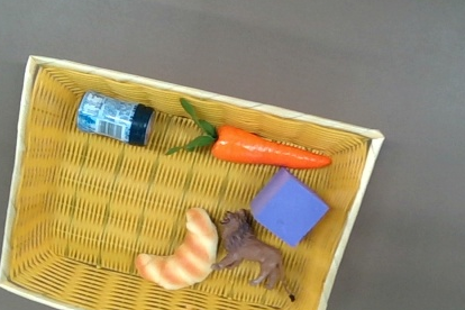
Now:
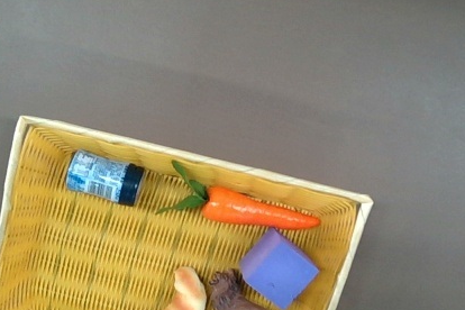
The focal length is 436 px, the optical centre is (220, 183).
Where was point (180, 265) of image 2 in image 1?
[192, 206]
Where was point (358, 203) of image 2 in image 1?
[369, 139]
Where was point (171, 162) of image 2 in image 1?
[179, 100]
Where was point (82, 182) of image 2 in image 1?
[92, 122]
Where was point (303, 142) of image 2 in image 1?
[314, 79]
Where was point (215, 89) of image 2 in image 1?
[223, 27]
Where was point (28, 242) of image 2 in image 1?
[44, 184]
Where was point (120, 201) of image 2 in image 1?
[131, 141]
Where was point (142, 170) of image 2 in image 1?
[151, 110]
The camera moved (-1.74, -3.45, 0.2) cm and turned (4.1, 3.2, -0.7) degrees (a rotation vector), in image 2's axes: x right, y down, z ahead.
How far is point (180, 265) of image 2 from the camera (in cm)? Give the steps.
Same point in image 1: (192, 206)
Lens distortion: small
Without the rotation = (192, 206) rotated by (-4.1, -3.2, 0.7) degrees = (167, 237)
Disparity in y = 237 - 265 = -28 px
Pixels from centre = 237 - 183 = 54 px
Depth = (focal length * move down - pixels from centre * move ahead) / disparity = (436 * (-3.45) - 54 * 0.2) / (-28) = (-1504.2 - 10.8) / (-28) = -1515 / (-28) = 54.1 cm
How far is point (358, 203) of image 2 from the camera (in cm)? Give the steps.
Same point in image 1: (369, 139)
Lens distortion: small
Without the rotation = (369, 139) rotated by (-4.1, -3.2, 0.7) degrees = (342, 172)
Disparity in y = 172 - 203 = -31 px
Pixels from centre = 172 - 183 = -11 px
Depth = (focal length * move down - pixels from centre * move ahead) / disparity = (436 * (-3.45) - (-11) * 0.2) / (-31) = (-1504.2 - (-2.2)) / (-31) = -1502 / (-31) = 48.5 cm
